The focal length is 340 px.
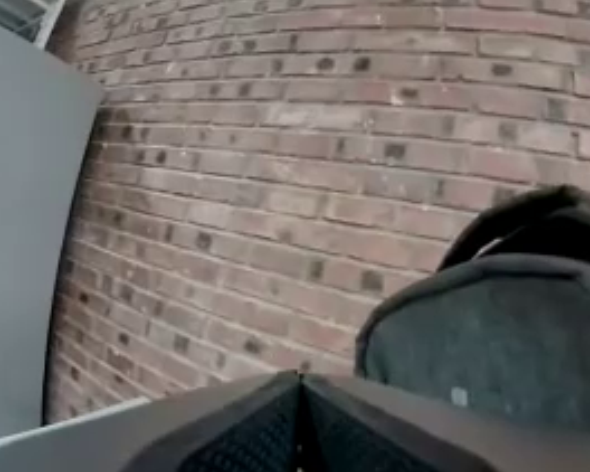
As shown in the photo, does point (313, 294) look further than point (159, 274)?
No

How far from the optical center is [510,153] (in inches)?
20.15

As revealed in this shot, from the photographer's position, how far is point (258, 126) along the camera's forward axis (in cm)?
69.8

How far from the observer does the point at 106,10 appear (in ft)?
3.264

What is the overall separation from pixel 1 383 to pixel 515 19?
145.9 cm

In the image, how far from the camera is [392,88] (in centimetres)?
59.6

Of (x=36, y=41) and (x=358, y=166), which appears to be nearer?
(x=358, y=166)

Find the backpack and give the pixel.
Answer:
[541, 341]

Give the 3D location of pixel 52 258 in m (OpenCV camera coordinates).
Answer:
(-0.654, 0.070, 0.800)

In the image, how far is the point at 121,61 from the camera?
90.8cm

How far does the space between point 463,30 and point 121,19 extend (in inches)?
41.92

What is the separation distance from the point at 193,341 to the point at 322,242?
1.184 feet

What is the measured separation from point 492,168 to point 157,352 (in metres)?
0.797

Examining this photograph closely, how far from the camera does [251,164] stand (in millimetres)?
696

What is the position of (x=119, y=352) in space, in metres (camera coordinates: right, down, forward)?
(-0.447, 0.304, 0.794)

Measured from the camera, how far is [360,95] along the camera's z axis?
61.9 cm

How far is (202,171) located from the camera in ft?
2.433
